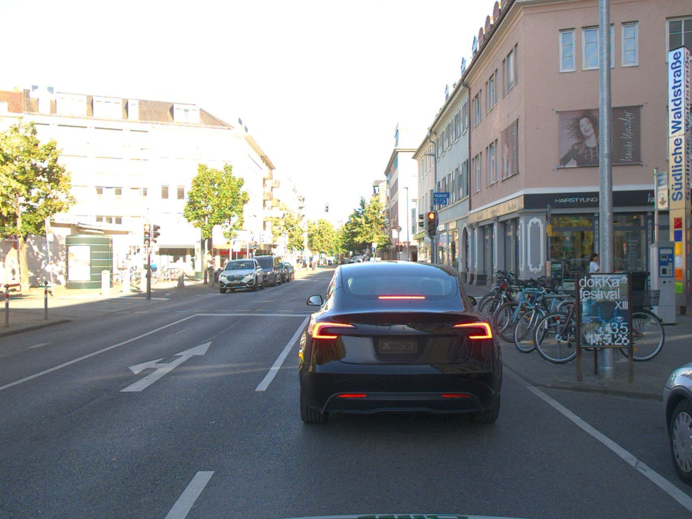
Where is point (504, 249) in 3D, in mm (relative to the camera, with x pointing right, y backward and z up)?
(7333, -32132, 446)

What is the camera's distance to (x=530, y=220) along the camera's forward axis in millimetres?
26994

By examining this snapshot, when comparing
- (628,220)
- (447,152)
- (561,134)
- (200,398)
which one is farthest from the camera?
(447,152)

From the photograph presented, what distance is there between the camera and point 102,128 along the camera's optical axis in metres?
79.6

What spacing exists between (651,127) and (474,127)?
13.5 metres

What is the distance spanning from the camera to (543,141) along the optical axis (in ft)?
88.3

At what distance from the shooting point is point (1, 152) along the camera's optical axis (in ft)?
71.4

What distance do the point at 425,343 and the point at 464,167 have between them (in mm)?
37276

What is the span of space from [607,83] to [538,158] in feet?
62.8

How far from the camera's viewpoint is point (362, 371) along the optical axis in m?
5.77

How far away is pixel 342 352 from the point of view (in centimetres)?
573

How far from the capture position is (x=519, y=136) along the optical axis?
92.0 ft

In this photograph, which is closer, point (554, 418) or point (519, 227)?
point (554, 418)

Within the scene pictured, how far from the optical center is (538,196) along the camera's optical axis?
26876 millimetres

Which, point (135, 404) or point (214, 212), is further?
point (214, 212)

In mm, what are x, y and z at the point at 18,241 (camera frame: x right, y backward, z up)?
(-18136, -39561, 966)

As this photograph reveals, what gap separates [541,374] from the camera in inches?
355

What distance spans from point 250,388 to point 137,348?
4891 millimetres

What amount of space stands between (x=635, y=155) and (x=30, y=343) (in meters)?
21.2

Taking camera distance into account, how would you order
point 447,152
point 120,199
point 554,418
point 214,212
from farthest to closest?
1. point 120,199
2. point 447,152
3. point 214,212
4. point 554,418

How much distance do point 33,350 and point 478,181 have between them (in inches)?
1131

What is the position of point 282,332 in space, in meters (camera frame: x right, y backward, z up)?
(-1.30, -14.49, -1.43)

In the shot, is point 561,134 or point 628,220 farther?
point 628,220
